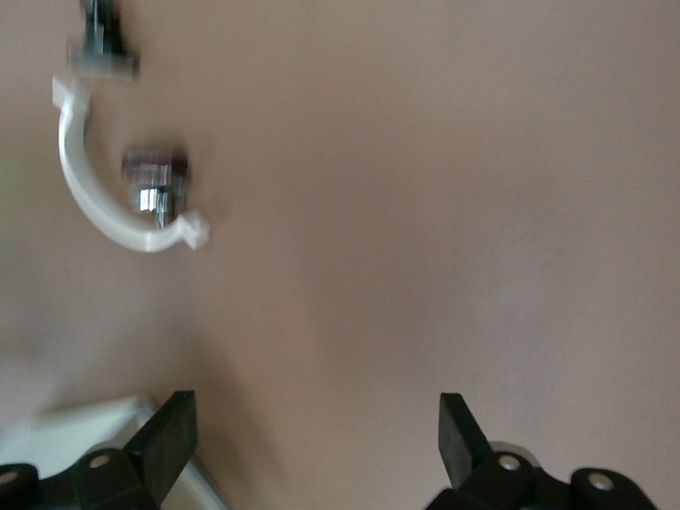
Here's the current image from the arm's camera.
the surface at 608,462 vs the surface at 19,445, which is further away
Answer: the surface at 19,445
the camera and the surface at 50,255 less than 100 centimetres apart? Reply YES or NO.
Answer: YES
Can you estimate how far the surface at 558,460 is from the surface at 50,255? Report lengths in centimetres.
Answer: approximately 64.8 centimetres
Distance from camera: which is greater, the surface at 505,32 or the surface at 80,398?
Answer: the surface at 80,398
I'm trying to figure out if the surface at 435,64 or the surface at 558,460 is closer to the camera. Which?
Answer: the surface at 435,64
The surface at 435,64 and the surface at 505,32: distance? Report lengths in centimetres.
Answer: approximately 5.0 centimetres
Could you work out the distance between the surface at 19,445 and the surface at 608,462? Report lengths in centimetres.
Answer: approximately 84.8 centimetres
